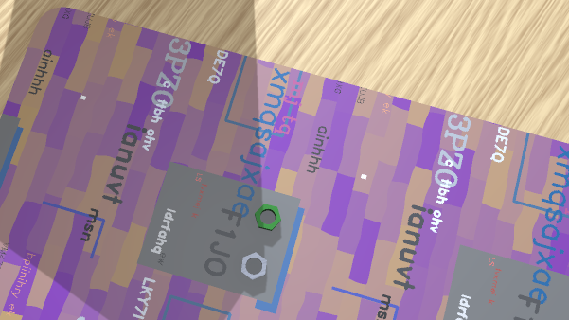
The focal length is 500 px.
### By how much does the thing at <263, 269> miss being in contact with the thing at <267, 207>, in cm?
~1.4 cm.

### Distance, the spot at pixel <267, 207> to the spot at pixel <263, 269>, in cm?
~3.3 cm.

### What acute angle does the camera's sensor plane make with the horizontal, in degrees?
~14°.

